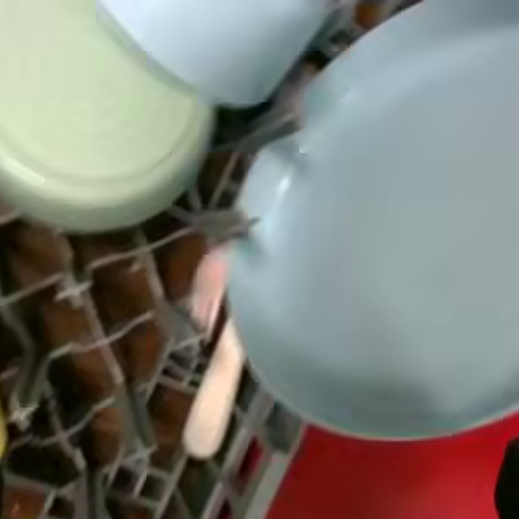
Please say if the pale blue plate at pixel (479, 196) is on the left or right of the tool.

right

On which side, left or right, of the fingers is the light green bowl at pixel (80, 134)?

left

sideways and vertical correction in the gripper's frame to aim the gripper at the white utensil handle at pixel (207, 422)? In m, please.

left by 0.022 m, down by 0.115 m

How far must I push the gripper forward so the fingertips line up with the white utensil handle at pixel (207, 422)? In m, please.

0.147 m

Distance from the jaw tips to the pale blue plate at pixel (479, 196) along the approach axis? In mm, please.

125 mm

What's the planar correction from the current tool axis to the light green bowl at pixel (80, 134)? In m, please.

left by 0.062 m, up by 0.039 m

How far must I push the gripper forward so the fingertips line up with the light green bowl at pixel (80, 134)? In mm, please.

126 mm

